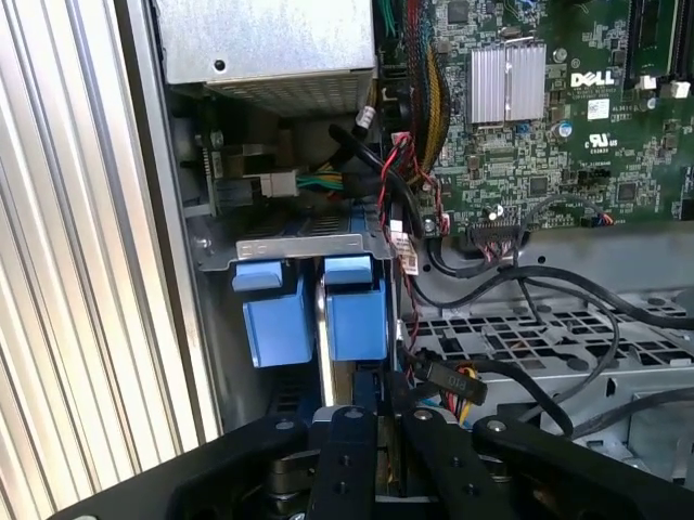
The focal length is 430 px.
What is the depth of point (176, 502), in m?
0.080
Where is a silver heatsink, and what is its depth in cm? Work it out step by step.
Pixel: (506, 75)
Endpoints: (507, 46), (507, 120)
Apparent size = 120 - 46 = 74 px
Physical size: about 4.3 cm
Depth = focal length * physical size / apparent size = 430 * 4.3 / 74 = 25.0 cm
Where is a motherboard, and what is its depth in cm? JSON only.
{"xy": [572, 102], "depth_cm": 26.6}
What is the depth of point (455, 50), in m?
0.259
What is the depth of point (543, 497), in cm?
9.3
